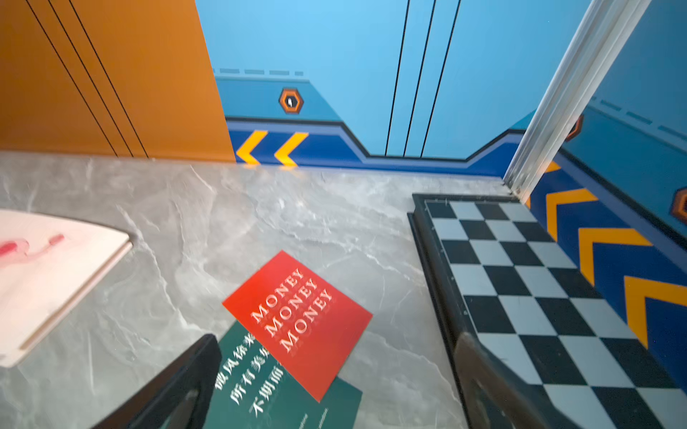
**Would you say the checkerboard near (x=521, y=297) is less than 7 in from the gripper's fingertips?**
Nope.

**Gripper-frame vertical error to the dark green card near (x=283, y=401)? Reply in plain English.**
The TCP, moving up or down in the end effector's frame to center on the dark green card near (x=283, y=401), needs to go 5.6 in down.

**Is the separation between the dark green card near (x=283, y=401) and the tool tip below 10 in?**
Yep.

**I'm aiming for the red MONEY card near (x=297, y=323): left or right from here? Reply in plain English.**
Aligning the TCP with the red MONEY card near (x=297, y=323) requires a shift to the left.

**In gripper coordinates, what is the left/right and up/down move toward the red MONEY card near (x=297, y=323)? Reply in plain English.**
In the tool frame, pointing the fingers straight at the red MONEY card near (x=297, y=323) calls for a shift of 1.7 in left and 5.0 in down.

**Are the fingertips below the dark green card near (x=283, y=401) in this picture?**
Nope.

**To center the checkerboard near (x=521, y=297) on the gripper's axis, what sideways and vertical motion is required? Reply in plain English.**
In the gripper's own frame, pointing the fingers straight at the checkerboard near (x=521, y=297) calls for a shift of 7.2 in right and 3.7 in down.

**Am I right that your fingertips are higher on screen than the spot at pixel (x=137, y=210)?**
Nope.

